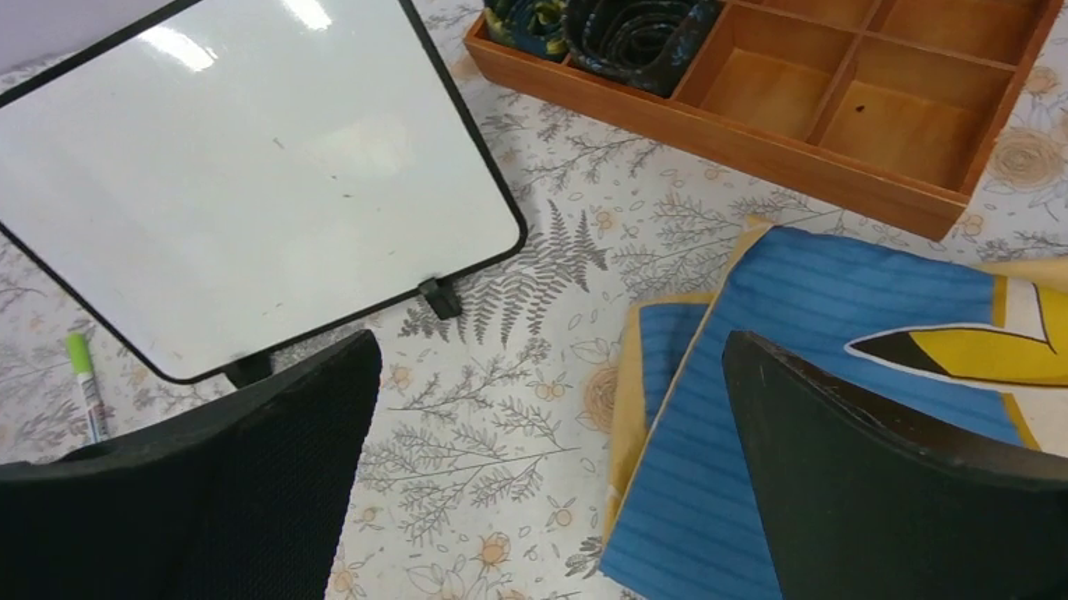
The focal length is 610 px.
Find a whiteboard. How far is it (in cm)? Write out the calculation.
Position in the image: (240, 177)
Edges: (147, 20), (309, 332)
Span in the image = √((309 - 147)² + (332 - 20)²) = 352 px
True span ≈ 20.9 cm
Depth = focal length × true span / span in the image = 610 × 20.9 / 352 = 36.2 cm
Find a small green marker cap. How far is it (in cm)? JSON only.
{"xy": [76, 342], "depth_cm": 51.6}
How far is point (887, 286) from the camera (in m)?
0.332
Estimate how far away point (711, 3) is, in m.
0.380
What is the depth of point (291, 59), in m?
0.323
